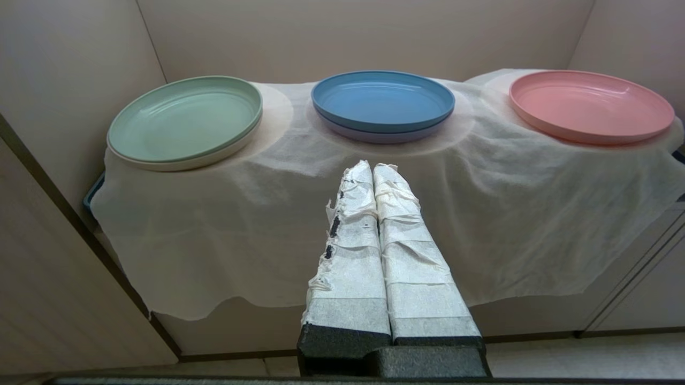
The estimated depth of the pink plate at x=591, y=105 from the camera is 0.501 m.
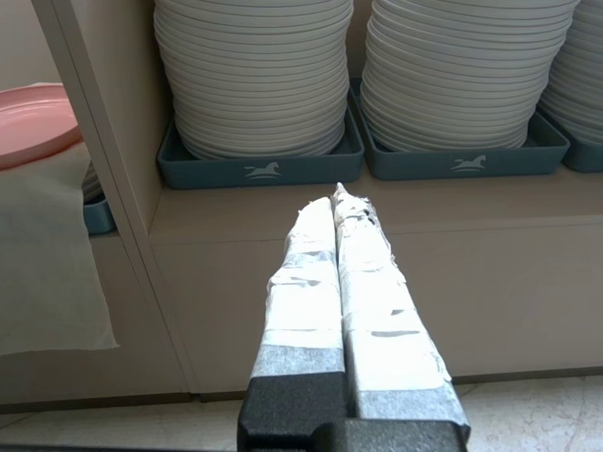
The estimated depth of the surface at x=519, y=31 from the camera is 0.447 m.
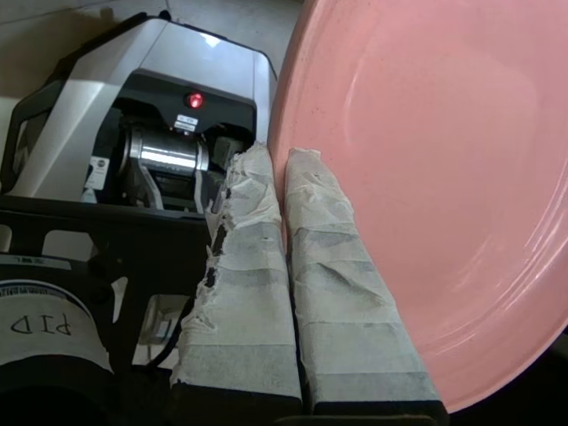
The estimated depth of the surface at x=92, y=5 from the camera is 0.995 m.
